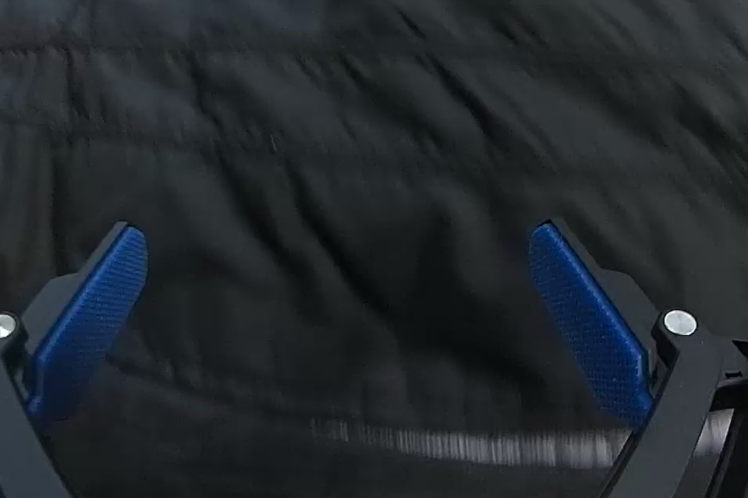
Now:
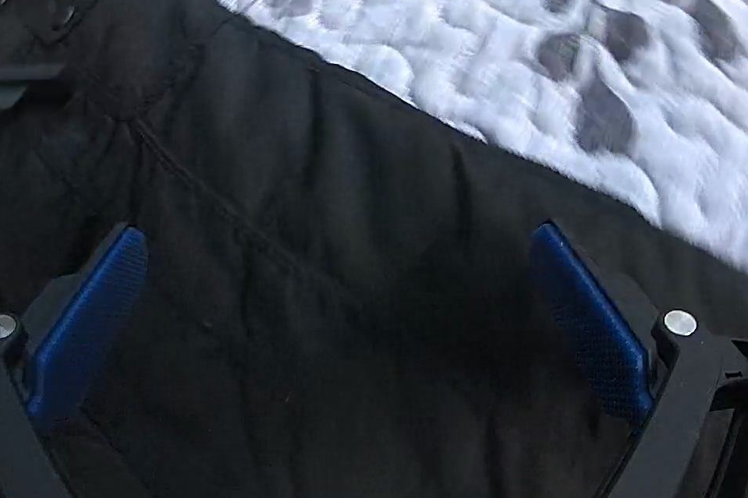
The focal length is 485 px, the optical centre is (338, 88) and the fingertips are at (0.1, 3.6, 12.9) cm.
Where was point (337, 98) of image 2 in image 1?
out of view
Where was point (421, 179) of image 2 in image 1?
out of view
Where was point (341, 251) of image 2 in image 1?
[267, 21]
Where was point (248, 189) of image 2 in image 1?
[175, 24]
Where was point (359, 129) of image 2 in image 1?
out of view
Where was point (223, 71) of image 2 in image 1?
out of view
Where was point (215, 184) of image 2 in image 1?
[146, 33]
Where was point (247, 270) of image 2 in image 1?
[196, 76]
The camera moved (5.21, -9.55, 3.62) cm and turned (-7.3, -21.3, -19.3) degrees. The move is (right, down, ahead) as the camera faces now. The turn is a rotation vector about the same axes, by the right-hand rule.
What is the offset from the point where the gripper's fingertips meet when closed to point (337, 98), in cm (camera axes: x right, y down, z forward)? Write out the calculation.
Same point in image 1: out of view, so can't triangulate
Depth by eye: about 17.1 cm
Right of the camera = (x - centre x) * depth / focal length = (337 - 338) * 17.1 / 485 = 0.0 cm
Down from the camera = (y - centre y) * depth / focal length = (98 - 88) * 17.1 / 485 = 0.4 cm
From the fingertips = (right, down, depth) - fingertips = (0.0, 0.4, 17.1) - (0.1, 3.6, 12.9) = (-0.1, -3.2, 4.2) cm
Would the fingertips close on that exact spot? no
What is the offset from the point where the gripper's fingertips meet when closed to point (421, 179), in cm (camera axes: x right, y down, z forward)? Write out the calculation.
Same point in image 1: out of view, so can't triangulate
Depth by eye: about 14.5 cm
Right of the camera = (x - centre x) * depth / focal length = (421 - 338) * 14.5 / 485 = 2.5 cm
Down from the camera = (y - centre y) * depth / focal length = (179 - 88) * 14.5 / 485 = 2.7 cm
From the fingertips = (right, down, depth) - fingertips = (2.5, 2.7, 14.5) - (0.1, 3.6, 12.9) = (2.4, -0.9, 1.6) cm
Would the fingertips close on that exact spot? no
